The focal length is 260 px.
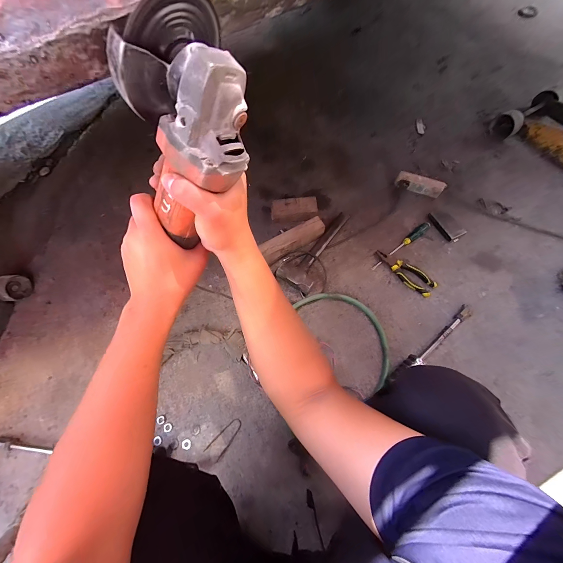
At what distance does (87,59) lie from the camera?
0.20m

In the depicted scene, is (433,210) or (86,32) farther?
(433,210)

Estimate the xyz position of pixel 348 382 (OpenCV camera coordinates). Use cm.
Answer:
(17.7, 26.8, 68.1)

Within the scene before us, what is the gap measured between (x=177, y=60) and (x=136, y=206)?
0.14 metres

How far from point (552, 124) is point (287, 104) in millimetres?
1046

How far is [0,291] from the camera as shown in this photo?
738mm

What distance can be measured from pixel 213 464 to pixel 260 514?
150mm

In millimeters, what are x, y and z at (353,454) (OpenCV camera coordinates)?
(78, 190, 282)

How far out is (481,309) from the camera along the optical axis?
727mm

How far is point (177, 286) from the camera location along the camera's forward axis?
302mm

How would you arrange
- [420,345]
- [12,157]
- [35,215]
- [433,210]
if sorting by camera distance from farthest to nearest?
1. [12,157]
2. [35,215]
3. [433,210]
4. [420,345]

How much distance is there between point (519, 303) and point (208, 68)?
92.7 centimetres

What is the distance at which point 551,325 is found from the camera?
653 mm

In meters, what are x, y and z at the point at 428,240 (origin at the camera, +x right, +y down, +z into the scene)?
(0.474, -0.134, 0.831)

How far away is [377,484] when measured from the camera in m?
0.24

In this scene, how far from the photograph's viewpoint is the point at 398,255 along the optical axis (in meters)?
0.82

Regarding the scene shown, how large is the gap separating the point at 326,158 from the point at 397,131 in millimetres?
355

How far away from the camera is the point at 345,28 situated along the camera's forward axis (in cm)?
152.3

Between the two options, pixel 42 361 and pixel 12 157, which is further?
pixel 12 157

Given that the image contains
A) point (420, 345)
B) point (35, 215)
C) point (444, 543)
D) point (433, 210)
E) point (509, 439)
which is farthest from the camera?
point (35, 215)

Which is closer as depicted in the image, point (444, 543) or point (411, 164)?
point (444, 543)

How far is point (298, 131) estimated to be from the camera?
3.525ft

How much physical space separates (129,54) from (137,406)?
30.2 centimetres
